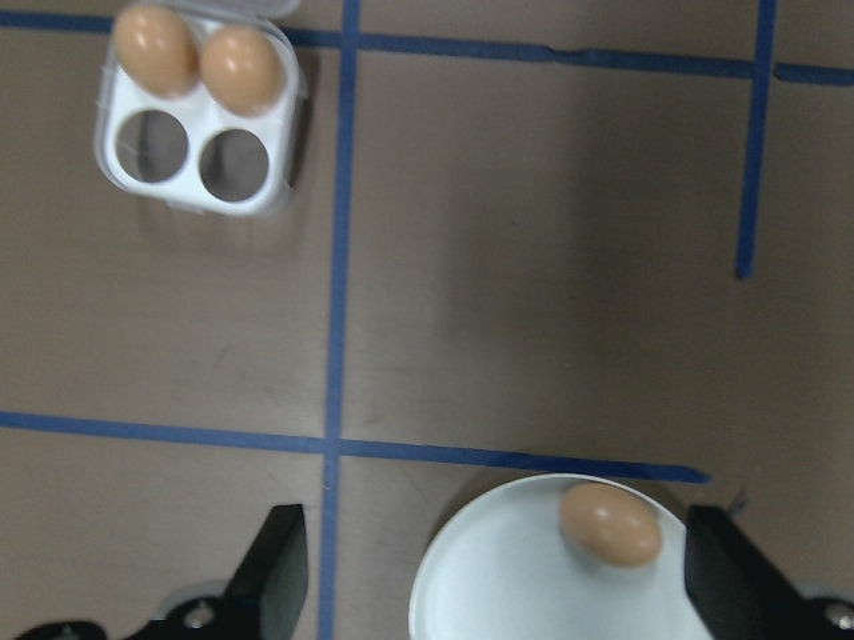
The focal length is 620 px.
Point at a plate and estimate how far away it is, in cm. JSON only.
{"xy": [499, 576], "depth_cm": 37.3}
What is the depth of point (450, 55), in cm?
35.7
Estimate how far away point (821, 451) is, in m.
0.366
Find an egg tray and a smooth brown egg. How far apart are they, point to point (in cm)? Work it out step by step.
Egg tray: pixel (184, 152), depth ~ 35.3 cm
Smooth brown egg: pixel (606, 520), depth ~ 33.5 cm
Offset in the image plane ~ 31.3 cm
Depth offset = 35.3 - 33.5 = 1.8 cm
Total distance = sqrt(offset in the image plane**2 + depth offset**2) = sqrt(31.3**2 + 1.8**2) = 31.4 cm
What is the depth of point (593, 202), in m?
0.360
